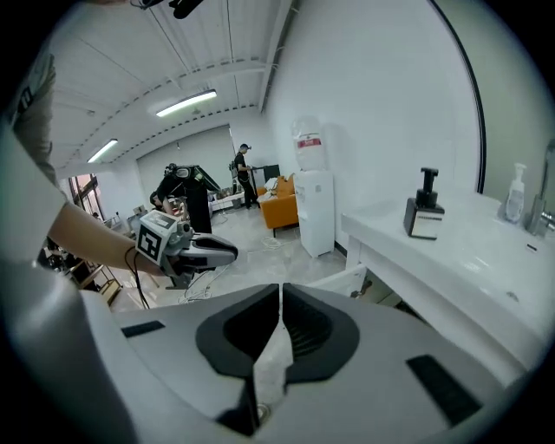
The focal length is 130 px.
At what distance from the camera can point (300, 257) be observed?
1.418m

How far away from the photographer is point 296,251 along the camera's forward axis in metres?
1.544

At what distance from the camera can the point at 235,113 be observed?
2.998 m

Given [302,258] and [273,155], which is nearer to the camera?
[302,258]

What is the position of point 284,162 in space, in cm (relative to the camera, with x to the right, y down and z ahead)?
(8.8, -127.8, 269.9)

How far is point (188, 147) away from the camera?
125.25 inches

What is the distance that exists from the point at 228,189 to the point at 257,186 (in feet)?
3.956

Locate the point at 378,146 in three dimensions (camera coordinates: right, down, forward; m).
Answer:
(0.567, -0.430, 0.592)

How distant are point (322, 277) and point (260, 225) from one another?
1.597 meters

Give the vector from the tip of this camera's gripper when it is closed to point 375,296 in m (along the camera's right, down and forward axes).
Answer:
(0.458, 0.301, 0.389)

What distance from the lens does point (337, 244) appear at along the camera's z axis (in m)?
1.356

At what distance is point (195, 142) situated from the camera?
317.2 cm

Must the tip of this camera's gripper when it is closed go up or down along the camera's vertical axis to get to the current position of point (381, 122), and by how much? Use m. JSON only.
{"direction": "up", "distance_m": 0.589}

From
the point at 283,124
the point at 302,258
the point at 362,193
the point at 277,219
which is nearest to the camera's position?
the point at 362,193

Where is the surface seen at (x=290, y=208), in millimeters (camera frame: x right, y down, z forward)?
(152, -181, 1802)

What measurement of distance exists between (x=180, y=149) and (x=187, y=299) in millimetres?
4197

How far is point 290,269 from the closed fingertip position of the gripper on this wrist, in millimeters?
1260

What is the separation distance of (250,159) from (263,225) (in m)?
2.180

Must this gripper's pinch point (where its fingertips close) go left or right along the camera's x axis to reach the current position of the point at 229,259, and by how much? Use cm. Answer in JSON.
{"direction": "left", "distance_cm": 8.8}

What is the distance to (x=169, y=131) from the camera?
276.7 centimetres

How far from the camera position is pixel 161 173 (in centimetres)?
322.3

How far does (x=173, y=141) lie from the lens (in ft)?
9.818

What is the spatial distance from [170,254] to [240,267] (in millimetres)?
1373

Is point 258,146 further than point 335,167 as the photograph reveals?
Yes

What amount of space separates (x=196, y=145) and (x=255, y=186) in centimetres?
234.1

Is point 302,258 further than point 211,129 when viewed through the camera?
No

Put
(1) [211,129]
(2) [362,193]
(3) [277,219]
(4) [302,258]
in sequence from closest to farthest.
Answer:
(2) [362,193], (4) [302,258], (3) [277,219], (1) [211,129]
